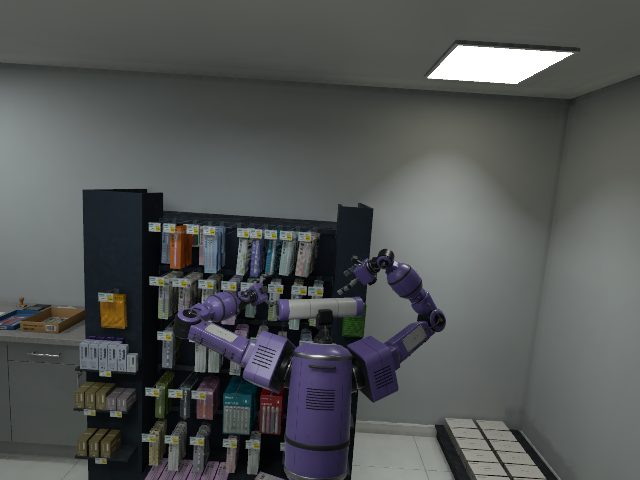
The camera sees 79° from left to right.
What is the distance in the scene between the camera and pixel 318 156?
2866 millimetres

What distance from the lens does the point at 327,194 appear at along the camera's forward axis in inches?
114.32

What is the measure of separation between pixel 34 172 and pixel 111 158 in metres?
0.598

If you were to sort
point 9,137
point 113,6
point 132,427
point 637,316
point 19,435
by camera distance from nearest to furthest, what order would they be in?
point 113,6
point 637,316
point 132,427
point 19,435
point 9,137

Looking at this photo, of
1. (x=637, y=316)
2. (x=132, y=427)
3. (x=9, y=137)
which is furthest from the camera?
(x=9, y=137)

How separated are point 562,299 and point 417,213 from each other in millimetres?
1173

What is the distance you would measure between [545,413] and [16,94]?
452.9 centimetres

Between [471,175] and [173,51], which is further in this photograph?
[471,175]

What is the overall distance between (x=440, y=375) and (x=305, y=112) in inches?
90.40

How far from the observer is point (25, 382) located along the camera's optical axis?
2512 millimetres

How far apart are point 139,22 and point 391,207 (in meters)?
1.932

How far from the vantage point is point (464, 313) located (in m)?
3.019

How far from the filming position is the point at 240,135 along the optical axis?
2851mm

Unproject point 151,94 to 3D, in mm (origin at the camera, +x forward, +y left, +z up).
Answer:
(2818, 1228, 1060)

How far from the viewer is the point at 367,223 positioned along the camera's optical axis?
7.115 feet

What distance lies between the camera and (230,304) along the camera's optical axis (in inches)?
66.19

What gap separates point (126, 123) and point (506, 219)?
2918mm

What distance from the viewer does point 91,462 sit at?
2389mm

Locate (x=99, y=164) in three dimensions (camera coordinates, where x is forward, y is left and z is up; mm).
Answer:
(2891, 1648, 564)

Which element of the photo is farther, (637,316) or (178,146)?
(178,146)

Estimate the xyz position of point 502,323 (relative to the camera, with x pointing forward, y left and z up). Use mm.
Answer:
(3027, -1429, -654)

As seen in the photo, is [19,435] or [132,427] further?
[19,435]

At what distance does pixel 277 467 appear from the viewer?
8.283ft
